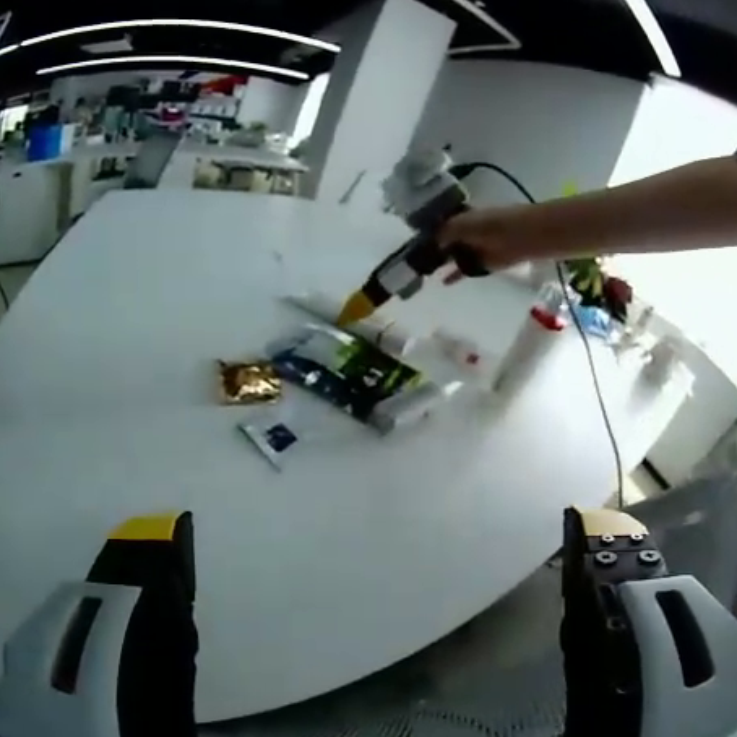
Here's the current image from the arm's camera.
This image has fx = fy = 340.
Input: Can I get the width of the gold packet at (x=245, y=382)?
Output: 5.8 centimetres
